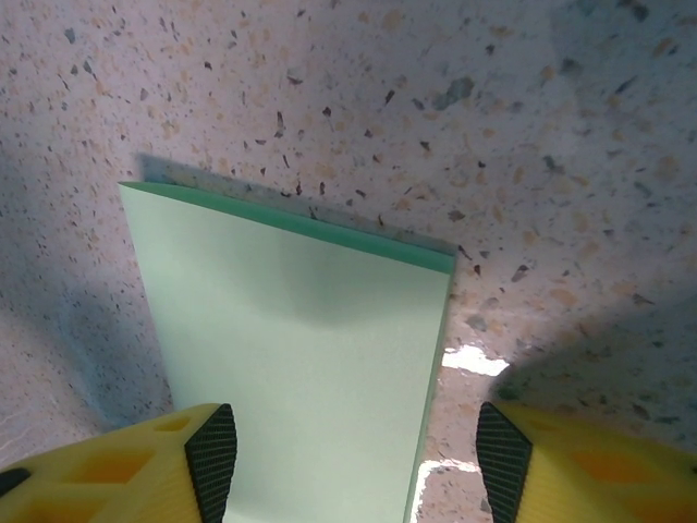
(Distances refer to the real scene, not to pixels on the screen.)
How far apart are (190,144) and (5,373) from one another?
0.269m

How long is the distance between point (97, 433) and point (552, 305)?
249mm

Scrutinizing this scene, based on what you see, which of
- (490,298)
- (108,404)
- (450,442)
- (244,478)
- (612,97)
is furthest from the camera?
(108,404)

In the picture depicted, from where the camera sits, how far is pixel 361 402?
4.49 inches

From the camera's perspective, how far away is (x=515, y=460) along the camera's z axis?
0.073 meters

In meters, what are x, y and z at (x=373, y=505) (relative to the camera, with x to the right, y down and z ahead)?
(0.007, 0.073, 0.129)

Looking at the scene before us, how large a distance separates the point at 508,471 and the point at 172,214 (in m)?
0.106

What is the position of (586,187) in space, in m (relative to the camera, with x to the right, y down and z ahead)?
(0.038, -0.012, 0.067)

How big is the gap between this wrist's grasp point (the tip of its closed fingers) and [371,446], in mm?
31

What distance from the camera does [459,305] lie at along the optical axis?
0.087 metres

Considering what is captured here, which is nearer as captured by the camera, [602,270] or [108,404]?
[602,270]

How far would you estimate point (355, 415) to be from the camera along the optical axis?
0.117 meters

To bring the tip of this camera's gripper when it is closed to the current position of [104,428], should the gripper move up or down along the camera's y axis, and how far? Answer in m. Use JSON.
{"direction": "down", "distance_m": 0.052}

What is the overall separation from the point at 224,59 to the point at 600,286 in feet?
0.289

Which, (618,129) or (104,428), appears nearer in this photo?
(618,129)

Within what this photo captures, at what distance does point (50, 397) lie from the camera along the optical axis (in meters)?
0.249

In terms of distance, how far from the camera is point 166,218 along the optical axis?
0.411ft

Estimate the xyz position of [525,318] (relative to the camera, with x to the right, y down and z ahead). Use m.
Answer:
(0.033, 0.010, 0.081)

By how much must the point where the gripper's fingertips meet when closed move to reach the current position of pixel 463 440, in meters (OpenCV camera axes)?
(0.026, 0.007, 0.008)

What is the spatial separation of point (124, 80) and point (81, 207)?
58 millimetres

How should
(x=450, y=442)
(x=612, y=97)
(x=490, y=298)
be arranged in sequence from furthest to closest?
(x=450, y=442)
(x=490, y=298)
(x=612, y=97)

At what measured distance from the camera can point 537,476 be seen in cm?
6.5

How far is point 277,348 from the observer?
123 mm

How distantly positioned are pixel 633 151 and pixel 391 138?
0.129ft

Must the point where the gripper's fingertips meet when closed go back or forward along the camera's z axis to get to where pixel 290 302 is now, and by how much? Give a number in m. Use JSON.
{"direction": "forward", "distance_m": 0.019}

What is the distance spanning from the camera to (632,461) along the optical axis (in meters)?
0.066

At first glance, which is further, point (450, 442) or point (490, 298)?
point (450, 442)
